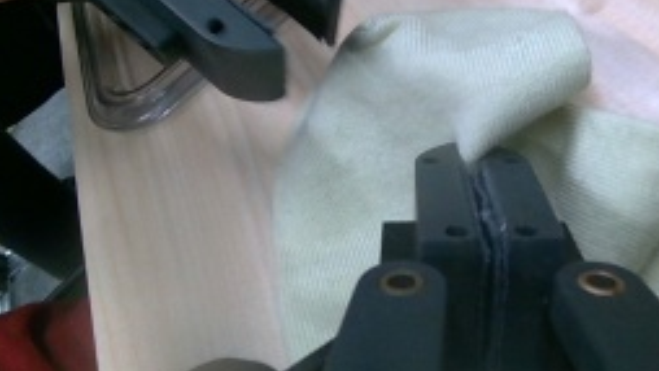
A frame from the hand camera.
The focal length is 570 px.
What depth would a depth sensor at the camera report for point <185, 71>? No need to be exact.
19 cm

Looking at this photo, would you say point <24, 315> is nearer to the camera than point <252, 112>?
no

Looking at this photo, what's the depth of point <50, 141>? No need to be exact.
161 cm

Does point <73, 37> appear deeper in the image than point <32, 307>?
no

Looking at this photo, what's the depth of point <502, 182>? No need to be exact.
8 cm

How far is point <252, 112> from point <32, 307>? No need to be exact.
22 cm

